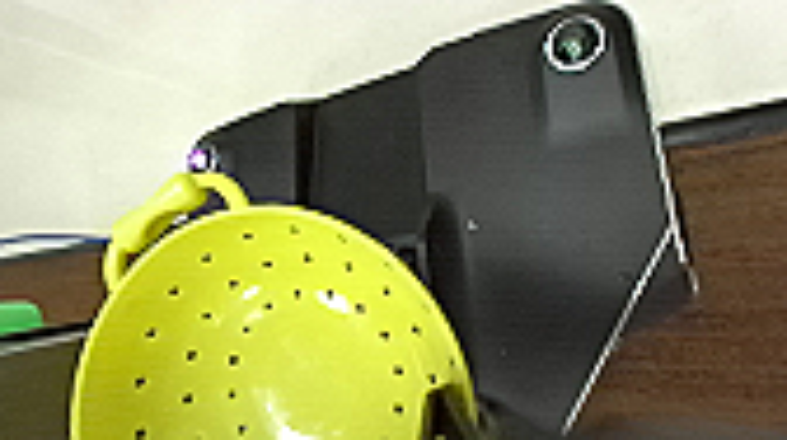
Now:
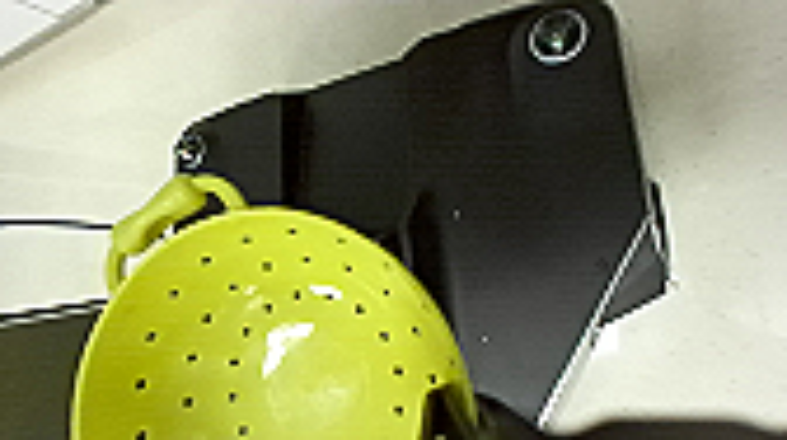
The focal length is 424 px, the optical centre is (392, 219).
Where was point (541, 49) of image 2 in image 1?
[559, 57]
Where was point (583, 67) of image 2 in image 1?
[601, 73]
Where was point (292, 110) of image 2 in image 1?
[306, 119]
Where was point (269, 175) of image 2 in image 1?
[283, 184]
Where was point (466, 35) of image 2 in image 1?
[478, 43]
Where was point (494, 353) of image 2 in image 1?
[512, 367]
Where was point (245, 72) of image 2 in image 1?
[259, 82]
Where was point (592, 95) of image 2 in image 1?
[611, 103]
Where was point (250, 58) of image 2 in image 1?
[263, 68]
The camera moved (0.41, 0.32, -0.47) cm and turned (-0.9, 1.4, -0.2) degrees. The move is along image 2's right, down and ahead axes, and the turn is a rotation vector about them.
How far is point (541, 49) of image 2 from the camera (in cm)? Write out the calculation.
Same point in image 1: (559, 57)
Lens distortion: small
Without the rotation = (559, 57) rotated by (0.9, -1.4, 0.2) degrees = (549, 51)
Disparity in x = 549 - 541 = 8 px, too small to triangulate
Depth by eye: about 42.8 cm
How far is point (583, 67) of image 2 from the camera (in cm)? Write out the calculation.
Same point in image 1: (601, 73)
Lens distortion: small
Without the rotation = (601, 73) rotated by (0.9, -1.4, 0.2) degrees = (590, 68)
Disparity in x = 590 - 583 = 7 px, too small to triangulate
Depth by eye: about 41.3 cm
